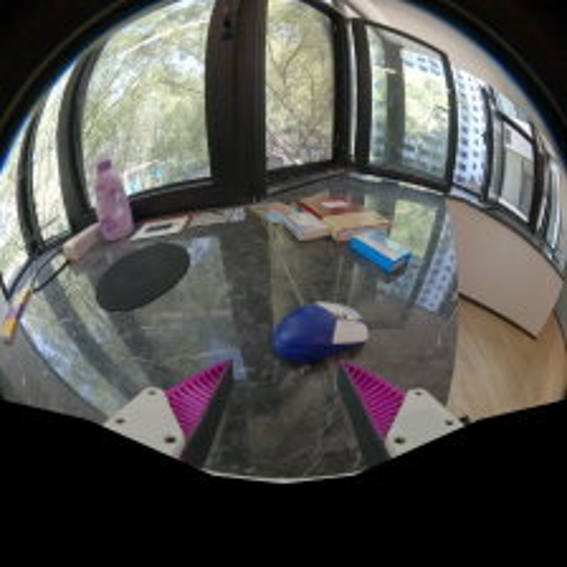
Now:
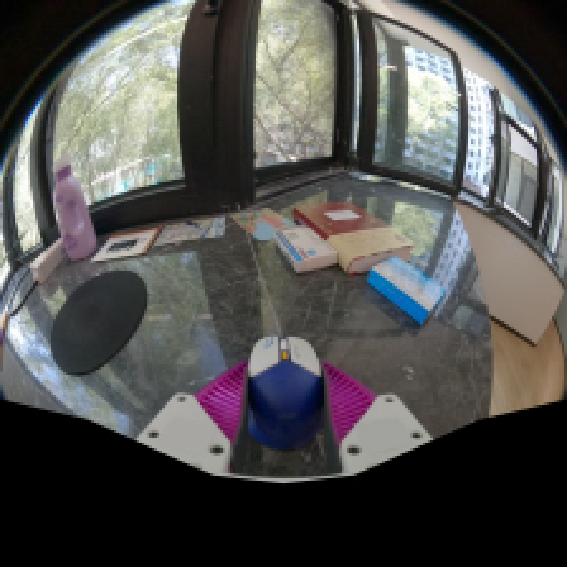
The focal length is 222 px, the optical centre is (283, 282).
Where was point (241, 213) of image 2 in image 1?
[256, 205]
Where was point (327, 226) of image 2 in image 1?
[322, 211]
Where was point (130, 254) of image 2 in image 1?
[167, 233]
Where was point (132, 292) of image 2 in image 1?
[176, 255]
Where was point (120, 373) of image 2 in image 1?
[170, 302]
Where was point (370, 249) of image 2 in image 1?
[353, 224]
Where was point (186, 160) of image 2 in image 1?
[213, 159]
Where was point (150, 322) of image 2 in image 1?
[194, 271]
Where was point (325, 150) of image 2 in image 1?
[328, 153]
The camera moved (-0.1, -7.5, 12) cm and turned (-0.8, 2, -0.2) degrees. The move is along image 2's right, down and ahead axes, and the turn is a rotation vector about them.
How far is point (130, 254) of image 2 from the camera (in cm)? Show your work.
Match in image 1: (167, 233)
Lens distortion: too large to triangulate
Estimated depth ≈ 35.7 cm
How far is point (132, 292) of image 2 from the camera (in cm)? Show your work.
Match in image 1: (176, 255)
Lens distortion: too large to triangulate
Estimated depth ≈ 27.7 cm
